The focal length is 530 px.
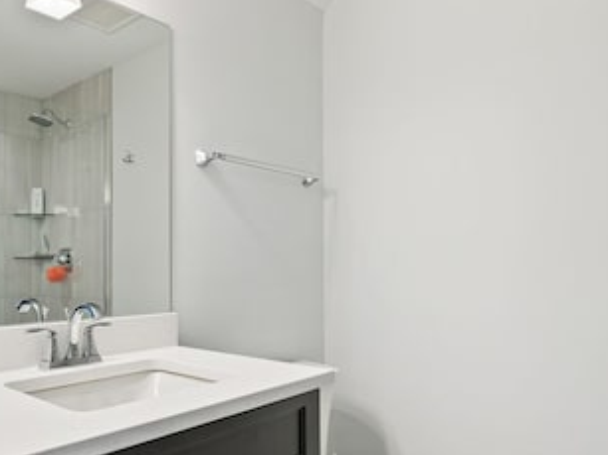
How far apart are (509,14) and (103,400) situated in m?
1.77

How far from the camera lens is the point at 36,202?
1218mm

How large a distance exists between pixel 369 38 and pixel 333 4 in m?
0.24

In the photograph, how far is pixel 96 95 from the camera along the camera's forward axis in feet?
4.63

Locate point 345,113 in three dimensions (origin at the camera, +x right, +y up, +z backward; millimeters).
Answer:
(138, 452, -2283)

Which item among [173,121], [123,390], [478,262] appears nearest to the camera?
[123,390]

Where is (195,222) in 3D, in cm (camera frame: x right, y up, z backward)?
(-36, 1, -167)

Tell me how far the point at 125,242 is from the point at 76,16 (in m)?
0.62

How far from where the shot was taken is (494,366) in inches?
75.3

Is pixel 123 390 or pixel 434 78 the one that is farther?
pixel 434 78

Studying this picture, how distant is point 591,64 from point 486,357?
0.95 metres

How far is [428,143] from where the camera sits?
2.09 meters

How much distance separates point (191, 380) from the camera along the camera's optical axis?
1.22 metres

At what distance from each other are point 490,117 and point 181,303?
1212mm

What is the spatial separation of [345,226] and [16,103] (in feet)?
4.50

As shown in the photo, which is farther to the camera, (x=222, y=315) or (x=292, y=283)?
(x=292, y=283)

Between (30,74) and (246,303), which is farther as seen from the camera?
(246,303)

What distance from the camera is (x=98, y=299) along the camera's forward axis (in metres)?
1.35

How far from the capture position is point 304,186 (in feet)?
7.16

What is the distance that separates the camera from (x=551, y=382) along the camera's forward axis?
182 cm

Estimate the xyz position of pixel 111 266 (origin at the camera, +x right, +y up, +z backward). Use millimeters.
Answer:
(-543, -108, -1400)

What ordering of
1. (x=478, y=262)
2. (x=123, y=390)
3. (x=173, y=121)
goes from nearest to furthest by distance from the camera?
(x=123, y=390) < (x=173, y=121) < (x=478, y=262)

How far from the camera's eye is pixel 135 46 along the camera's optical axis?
1.53 metres
